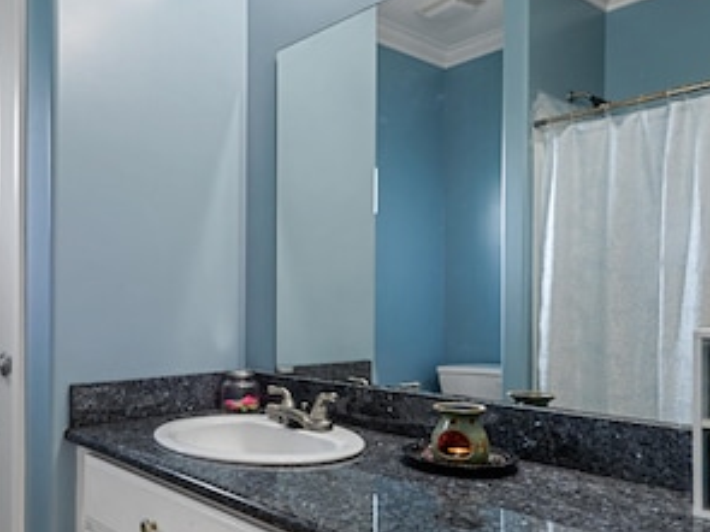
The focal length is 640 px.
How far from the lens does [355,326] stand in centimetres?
167

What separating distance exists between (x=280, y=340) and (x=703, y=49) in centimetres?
108

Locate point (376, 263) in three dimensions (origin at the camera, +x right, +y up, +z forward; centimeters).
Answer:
(4, 0, 165)

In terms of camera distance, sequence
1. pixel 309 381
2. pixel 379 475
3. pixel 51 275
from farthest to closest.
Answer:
pixel 309 381
pixel 51 275
pixel 379 475

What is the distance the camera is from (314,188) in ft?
5.90

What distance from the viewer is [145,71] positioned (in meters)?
1.67

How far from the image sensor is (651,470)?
3.85 feet

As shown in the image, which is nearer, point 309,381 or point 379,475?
point 379,475

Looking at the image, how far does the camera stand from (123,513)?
1245 millimetres

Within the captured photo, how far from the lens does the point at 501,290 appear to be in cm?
142

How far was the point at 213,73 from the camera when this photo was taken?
1.86 m

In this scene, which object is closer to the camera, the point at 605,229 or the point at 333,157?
the point at 605,229

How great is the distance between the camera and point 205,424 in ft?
4.86

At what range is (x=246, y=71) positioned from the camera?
195 cm

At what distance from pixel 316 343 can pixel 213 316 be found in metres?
0.31

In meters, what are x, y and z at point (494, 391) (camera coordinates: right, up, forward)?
(0.27, -0.27, 1.40)

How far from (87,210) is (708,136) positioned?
1.25 meters

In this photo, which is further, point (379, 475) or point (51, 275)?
point (51, 275)

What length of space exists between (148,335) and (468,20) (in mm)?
1045

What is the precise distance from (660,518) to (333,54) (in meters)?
1.29

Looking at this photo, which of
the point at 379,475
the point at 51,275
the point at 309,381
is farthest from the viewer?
the point at 309,381

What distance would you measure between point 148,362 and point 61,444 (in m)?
0.31

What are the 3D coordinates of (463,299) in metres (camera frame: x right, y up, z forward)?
(0.22, -0.08, 1.47)
